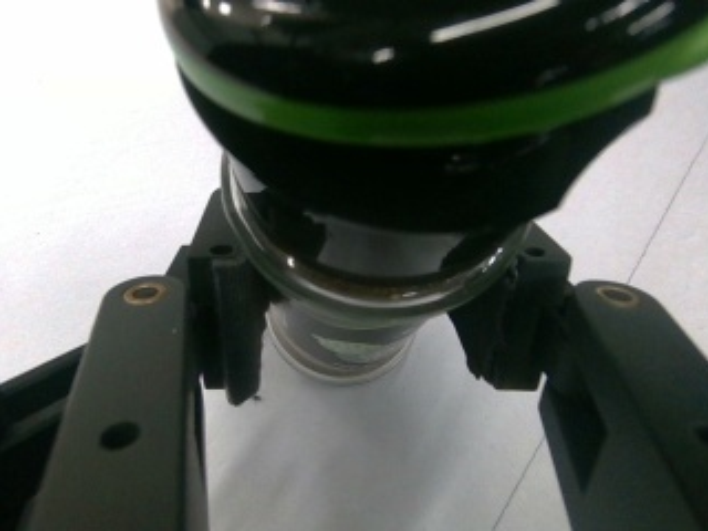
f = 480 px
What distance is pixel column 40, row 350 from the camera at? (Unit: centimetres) The estimated depth of pixel column 40, row 350 from the camera is 12.4 cm.
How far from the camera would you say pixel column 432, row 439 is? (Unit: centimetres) The distance between the lens and pixel column 432, row 439 is 12.6 cm.
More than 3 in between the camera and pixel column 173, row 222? Yes
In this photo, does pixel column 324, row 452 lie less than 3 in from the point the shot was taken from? No
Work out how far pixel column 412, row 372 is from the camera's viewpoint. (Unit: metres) The z-distance from the camera to pixel column 412, row 372 is 0.132 m.
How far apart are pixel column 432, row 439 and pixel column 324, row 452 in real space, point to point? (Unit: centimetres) The distance separating pixel column 432, row 439 and pixel column 324, row 452 is roughly 2.8 cm.
